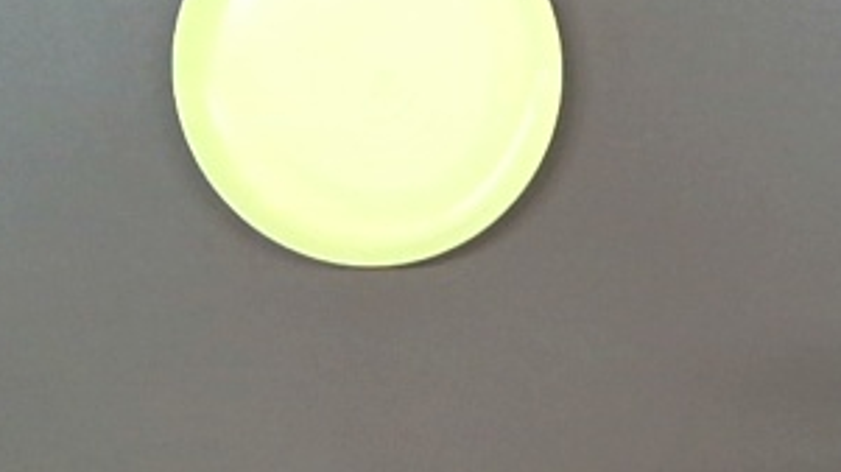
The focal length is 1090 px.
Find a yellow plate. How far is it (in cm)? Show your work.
Pixel: (364, 29)
Edge pixels: (174, 67), (560, 67)
Apparent size = 560 − 174 = 386 px
Real size ≈ 18.3 cm
Depth = focal length × real size ÷ apparent size = 1090 × 18.3 ÷ 386 = 51.7 cm
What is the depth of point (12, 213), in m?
0.542
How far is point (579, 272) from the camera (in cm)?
54.4
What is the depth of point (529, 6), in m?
0.510
